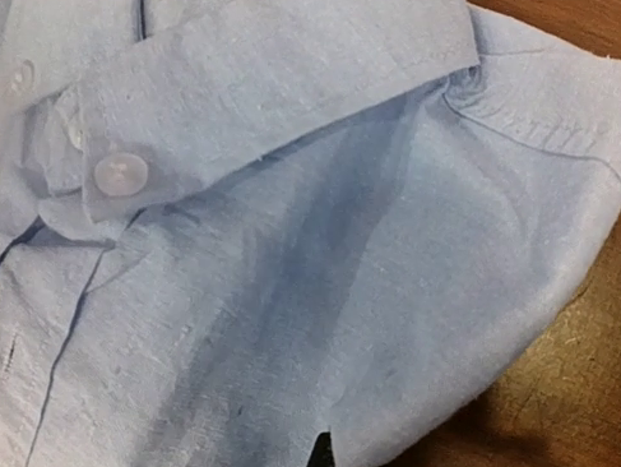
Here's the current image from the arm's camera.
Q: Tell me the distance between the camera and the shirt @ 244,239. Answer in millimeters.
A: ~107 millimeters.
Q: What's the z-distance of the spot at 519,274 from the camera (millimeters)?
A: ~84 millimeters.
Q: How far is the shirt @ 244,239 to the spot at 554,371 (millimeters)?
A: ~95 millimeters.
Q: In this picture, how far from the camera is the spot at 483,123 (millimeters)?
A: ~95 millimeters.
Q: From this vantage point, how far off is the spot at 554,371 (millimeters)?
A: ~107 millimeters.
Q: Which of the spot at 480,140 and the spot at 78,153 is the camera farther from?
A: The spot at 78,153.
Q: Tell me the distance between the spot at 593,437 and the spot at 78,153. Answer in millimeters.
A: ~183 millimeters.
